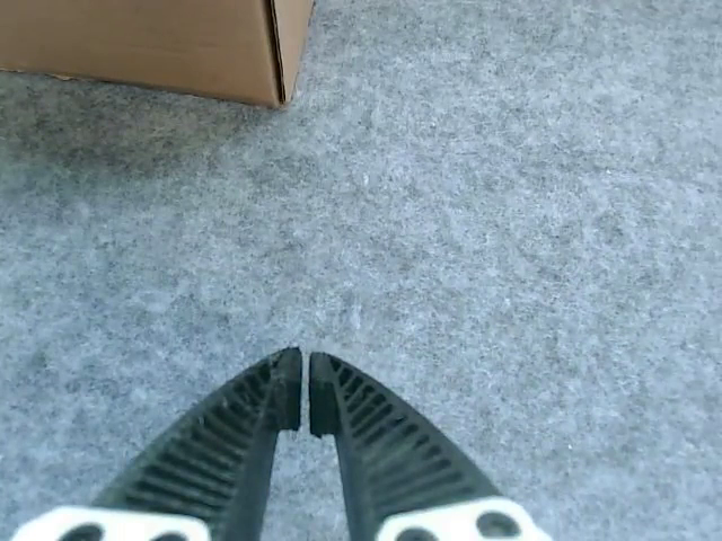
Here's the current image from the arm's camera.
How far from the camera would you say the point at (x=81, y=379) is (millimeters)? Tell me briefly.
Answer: The point at (x=81, y=379) appears at a camera distance of 154 millimeters.
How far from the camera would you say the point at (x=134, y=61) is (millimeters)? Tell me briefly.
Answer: The point at (x=134, y=61) appears at a camera distance of 172 millimeters.
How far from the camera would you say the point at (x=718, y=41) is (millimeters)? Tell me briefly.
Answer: The point at (x=718, y=41) appears at a camera distance of 210 millimeters.
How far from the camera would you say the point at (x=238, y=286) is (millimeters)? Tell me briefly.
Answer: The point at (x=238, y=286) appears at a camera distance of 166 millimeters.
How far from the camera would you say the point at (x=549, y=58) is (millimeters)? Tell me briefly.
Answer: The point at (x=549, y=58) appears at a camera distance of 204 millimeters.
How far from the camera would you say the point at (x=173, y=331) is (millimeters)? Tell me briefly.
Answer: The point at (x=173, y=331) appears at a camera distance of 160 millimeters.
